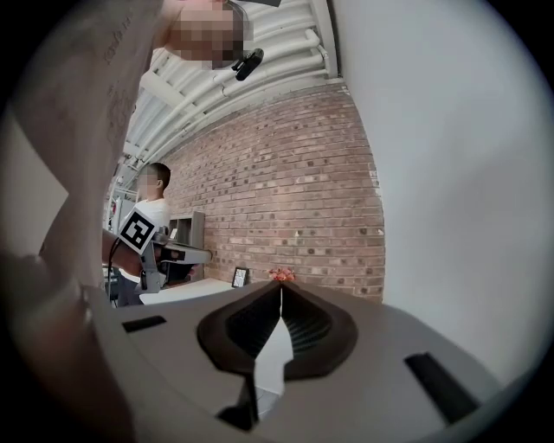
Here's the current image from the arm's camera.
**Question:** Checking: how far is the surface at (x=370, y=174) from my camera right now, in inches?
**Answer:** Its depth is about 27.6 in.

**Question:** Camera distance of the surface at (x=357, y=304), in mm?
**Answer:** Depth: 62 mm.

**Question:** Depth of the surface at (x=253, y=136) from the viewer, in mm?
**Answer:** I'd estimate 1085 mm.

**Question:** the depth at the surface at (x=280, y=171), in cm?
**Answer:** Its depth is about 93.1 cm.

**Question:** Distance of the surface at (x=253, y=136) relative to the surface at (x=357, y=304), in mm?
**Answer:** 1346 mm or so.

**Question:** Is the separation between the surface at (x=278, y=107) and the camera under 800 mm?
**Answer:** No.

